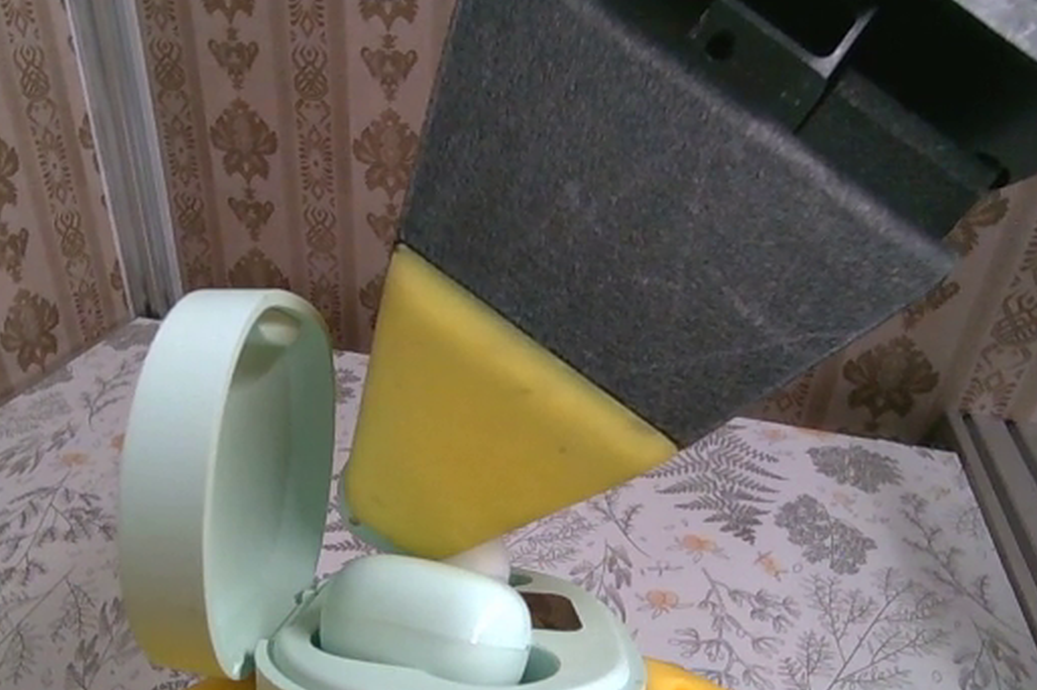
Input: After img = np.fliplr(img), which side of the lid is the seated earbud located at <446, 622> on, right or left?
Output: Left
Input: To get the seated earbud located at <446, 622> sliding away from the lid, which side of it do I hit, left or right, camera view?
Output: Left
